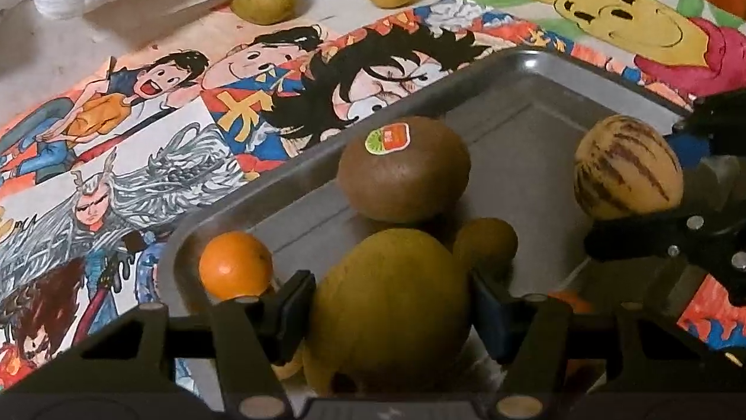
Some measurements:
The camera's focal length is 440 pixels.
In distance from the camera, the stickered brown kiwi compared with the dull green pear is farther.
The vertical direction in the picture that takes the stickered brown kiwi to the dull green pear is down.
